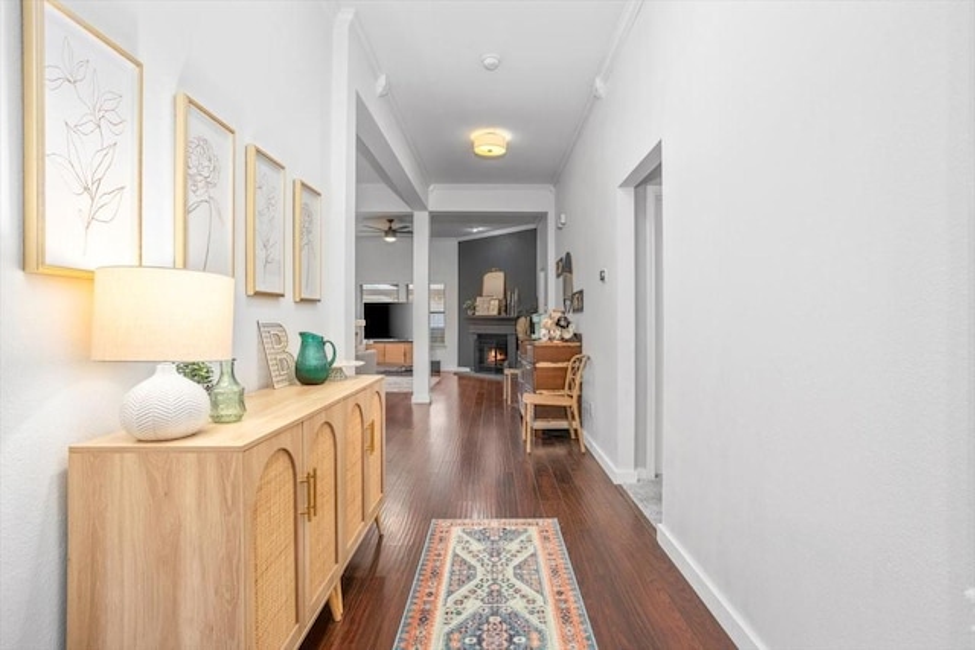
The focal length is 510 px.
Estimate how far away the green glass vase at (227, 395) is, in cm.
145.5
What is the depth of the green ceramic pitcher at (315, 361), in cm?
227.5
